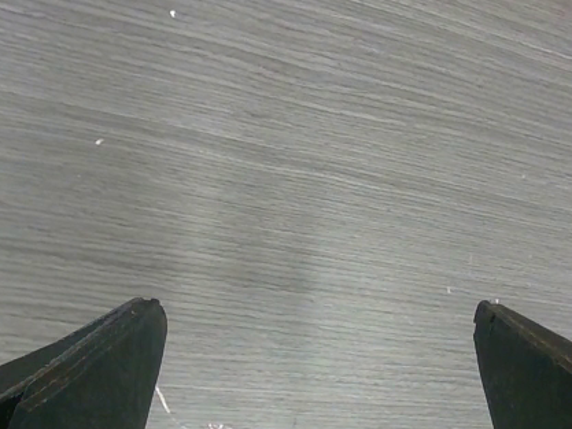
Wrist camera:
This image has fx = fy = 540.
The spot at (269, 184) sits 28.3 centimetres from the camera.
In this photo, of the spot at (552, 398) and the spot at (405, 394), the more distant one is the spot at (405, 394).
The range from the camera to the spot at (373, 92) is 29.8 centimetres.
